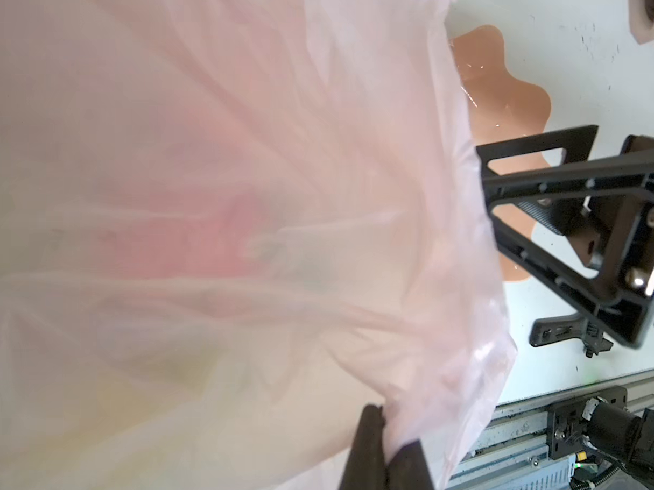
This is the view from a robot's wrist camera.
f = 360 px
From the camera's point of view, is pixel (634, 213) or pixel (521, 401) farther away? It's pixel (521, 401).
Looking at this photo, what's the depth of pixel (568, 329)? It's 47.1 cm away.
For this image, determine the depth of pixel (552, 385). About 46.9 cm.
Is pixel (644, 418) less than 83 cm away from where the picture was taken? Yep.
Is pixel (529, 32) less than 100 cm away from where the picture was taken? Yep.
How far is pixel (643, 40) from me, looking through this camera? Roughly 12.8 cm.
